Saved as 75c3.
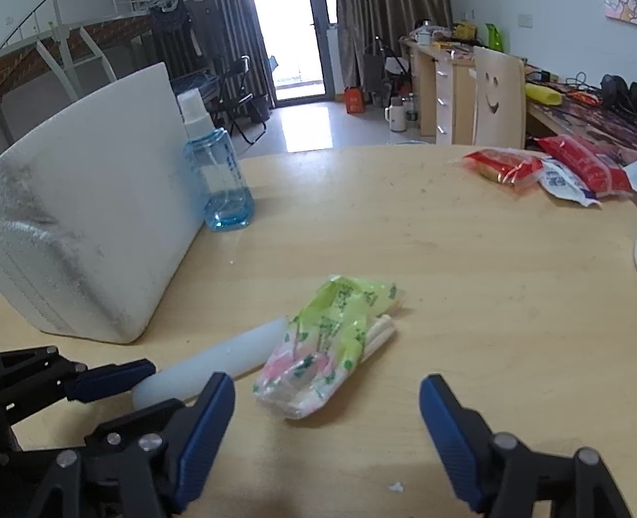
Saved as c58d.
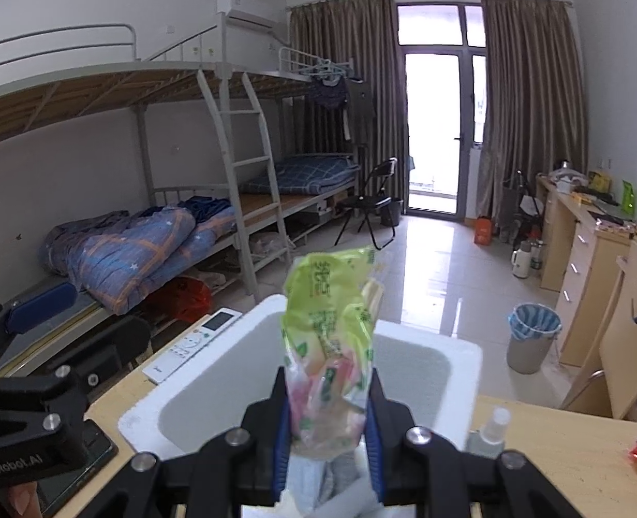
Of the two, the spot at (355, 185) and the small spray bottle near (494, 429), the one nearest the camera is the small spray bottle near (494, 429).
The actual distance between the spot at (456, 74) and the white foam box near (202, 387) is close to 3.67 meters.
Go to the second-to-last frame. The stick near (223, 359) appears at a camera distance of 0.17 meters.
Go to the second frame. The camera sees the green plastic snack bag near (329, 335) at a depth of 0.11 meters.
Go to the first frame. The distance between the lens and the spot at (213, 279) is 0.23 meters.
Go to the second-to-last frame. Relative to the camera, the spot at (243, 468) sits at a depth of 0.13 meters.
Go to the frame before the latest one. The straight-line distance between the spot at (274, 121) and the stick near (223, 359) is 3.17 meters.
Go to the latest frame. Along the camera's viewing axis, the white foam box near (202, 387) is 0.18 meters out.
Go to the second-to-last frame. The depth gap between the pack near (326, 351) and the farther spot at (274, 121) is 2.82 meters.
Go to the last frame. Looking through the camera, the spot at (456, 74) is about 2.76 meters away.
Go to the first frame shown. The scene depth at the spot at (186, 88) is 2.63 meters.
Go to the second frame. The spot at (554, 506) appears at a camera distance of 0.04 meters.
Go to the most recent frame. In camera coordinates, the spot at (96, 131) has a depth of 1.76 meters.
